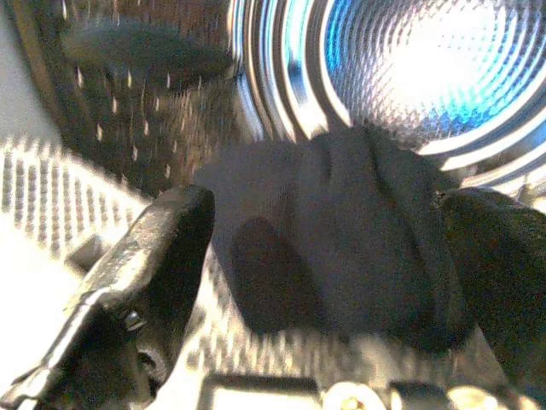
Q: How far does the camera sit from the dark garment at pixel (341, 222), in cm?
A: 12cm
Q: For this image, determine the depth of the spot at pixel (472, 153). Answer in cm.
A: 50cm
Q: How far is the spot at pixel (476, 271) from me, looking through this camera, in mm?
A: 83mm
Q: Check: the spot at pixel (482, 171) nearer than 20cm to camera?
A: no
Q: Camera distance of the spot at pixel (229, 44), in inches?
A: 23in
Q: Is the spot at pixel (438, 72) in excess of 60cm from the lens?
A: no
